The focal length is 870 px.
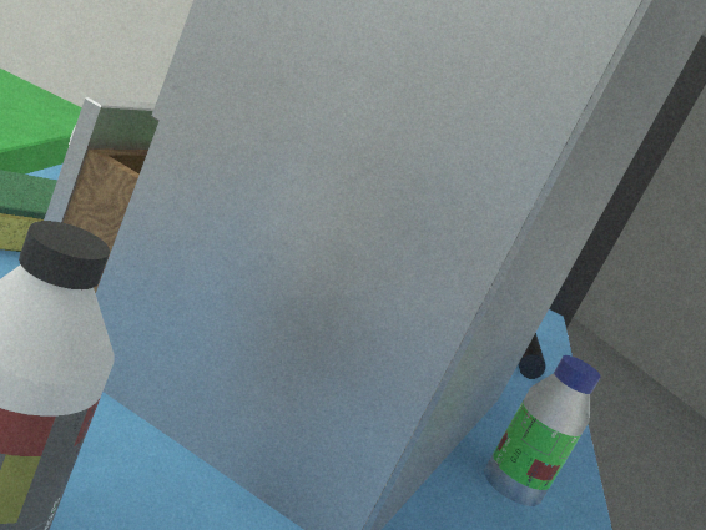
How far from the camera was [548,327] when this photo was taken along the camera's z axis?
1.064m

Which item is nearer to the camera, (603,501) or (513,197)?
(513,197)

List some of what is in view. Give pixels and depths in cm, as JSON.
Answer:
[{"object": "bottle", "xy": [5, 417], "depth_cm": 32.3}]

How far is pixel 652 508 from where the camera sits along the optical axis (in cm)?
267.1

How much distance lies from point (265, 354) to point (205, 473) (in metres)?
0.078

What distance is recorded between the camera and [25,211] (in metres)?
0.629

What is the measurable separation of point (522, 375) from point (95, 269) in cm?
60.5

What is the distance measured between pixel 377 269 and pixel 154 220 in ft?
0.447

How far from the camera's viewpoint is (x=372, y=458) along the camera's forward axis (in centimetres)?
45.7

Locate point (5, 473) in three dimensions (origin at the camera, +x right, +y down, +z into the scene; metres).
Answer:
(-0.132, 0.079, 0.332)

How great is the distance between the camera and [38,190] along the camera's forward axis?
26.45 inches

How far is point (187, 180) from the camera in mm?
481

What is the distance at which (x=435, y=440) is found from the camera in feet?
1.709

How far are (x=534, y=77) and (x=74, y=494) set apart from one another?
0.299 metres

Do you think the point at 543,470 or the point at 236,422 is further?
the point at 543,470

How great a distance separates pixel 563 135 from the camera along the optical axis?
39.8cm

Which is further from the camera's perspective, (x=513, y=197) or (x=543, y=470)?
(x=543, y=470)

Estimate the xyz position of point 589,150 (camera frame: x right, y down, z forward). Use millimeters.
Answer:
(124, -60, 452)
